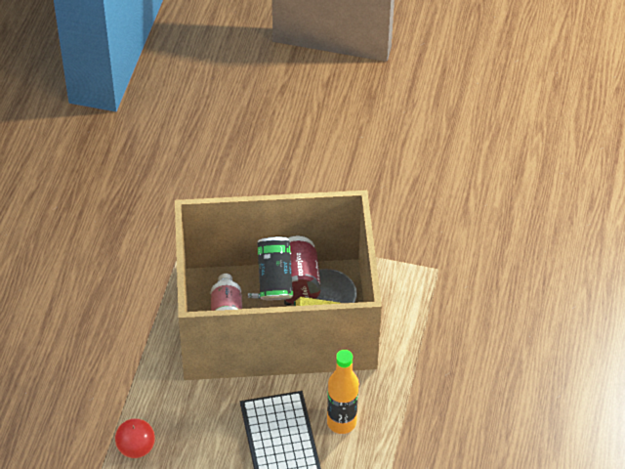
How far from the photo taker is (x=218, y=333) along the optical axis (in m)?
3.417

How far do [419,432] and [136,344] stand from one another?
77.9 centimetres

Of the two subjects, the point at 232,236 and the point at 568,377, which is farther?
the point at 568,377

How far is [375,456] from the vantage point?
3.427 m

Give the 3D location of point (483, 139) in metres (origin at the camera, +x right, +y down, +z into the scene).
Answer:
(0.495, -0.275, 4.967)

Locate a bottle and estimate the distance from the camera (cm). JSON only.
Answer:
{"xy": [343, 396], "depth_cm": 335.2}

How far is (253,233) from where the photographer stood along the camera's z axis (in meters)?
3.635

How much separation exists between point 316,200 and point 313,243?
5.65 inches

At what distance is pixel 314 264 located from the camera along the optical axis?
11.734 ft

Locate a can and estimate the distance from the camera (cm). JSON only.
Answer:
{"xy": [274, 269], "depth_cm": 347.8}

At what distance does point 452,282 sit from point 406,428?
48.3 centimetres

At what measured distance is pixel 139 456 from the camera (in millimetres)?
3391

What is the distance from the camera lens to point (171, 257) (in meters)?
4.687

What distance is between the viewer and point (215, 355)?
11.398 feet

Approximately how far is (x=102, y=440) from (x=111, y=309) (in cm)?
40.7

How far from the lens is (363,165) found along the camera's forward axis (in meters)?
4.900

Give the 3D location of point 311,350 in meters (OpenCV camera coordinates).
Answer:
(-0.003, 0.235, 3.486)

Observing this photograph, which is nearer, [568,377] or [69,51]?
[568,377]

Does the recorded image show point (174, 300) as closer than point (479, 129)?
Yes
